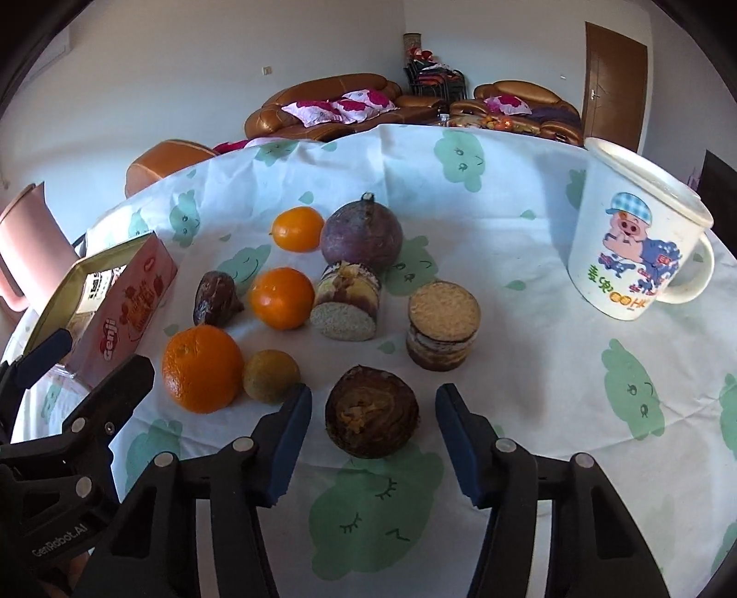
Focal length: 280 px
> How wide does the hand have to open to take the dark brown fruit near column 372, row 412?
37 millimeters.
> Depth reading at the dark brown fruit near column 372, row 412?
101 millimeters.
